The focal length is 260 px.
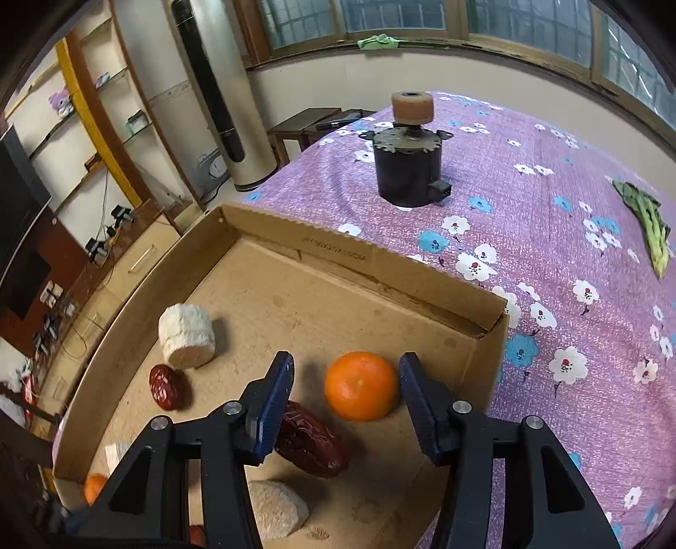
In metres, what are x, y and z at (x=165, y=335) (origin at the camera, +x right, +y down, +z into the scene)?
(-0.100, 0.025, 0.119)

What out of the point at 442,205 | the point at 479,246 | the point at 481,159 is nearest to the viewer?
the point at 479,246

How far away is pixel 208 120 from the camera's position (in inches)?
49.65

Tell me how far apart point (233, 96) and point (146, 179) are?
2.692ft

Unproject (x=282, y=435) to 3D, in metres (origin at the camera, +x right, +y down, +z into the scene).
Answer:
(-0.026, 0.061, 0.096)

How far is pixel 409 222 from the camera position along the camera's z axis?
19.3 centimetres

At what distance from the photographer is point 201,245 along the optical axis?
17.4cm

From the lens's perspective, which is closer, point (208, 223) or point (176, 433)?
point (176, 433)

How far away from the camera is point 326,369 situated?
0.136 m

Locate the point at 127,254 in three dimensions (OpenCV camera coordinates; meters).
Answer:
(-1.270, -0.212, 1.119)

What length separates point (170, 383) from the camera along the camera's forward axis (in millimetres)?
121

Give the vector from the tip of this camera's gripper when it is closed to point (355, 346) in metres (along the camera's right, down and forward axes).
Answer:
(0.005, -0.006, 0.012)

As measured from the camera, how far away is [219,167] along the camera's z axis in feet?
5.624

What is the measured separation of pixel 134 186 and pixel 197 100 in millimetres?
723

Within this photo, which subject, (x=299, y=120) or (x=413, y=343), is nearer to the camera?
(x=413, y=343)

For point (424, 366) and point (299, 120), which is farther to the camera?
point (299, 120)

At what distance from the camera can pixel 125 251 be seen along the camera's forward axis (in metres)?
1.097

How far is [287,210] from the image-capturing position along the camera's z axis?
0.211 meters

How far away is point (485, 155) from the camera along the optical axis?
24.6cm

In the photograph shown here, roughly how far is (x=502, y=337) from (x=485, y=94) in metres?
1.163

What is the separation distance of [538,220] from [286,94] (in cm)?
174.6

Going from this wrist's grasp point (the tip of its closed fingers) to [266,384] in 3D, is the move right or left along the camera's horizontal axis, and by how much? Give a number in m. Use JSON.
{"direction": "left", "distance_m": 0.030}

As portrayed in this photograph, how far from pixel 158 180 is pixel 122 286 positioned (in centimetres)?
81.0

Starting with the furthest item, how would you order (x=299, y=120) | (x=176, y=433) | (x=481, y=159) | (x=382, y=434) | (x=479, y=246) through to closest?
(x=299, y=120), (x=481, y=159), (x=479, y=246), (x=382, y=434), (x=176, y=433)

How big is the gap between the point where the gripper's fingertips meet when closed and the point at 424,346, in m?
0.044

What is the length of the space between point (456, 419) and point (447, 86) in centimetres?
125.2

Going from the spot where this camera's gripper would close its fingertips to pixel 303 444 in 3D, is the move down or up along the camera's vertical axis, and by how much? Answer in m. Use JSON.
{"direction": "down", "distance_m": 0.027}
